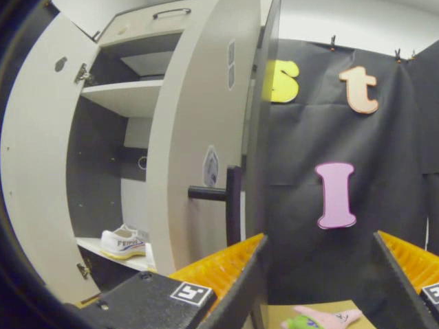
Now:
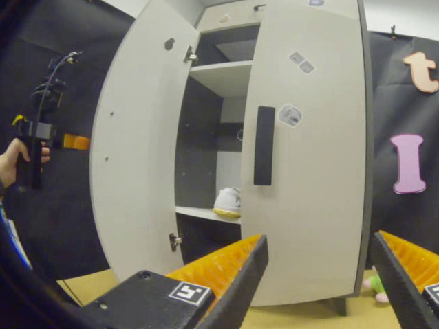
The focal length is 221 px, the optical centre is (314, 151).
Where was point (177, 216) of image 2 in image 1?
[79, 248]
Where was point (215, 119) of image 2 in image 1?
[117, 143]
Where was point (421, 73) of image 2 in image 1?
[358, 91]
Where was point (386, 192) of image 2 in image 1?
[308, 227]
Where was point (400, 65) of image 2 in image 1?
[334, 81]
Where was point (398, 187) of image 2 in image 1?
[323, 222]
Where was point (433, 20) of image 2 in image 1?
[377, 30]
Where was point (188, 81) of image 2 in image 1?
[79, 104]
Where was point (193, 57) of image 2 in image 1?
[86, 76]
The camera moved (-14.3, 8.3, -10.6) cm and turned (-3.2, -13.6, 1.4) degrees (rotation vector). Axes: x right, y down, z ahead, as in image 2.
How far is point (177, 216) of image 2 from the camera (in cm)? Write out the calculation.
Same point in image 1: (79, 248)
Lens distortion: too large to triangulate
Depth ≈ 49.4 cm
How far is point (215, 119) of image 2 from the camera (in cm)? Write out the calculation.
Same point in image 1: (117, 143)
Lens distortion: too large to triangulate
Depth ≈ 72.9 cm
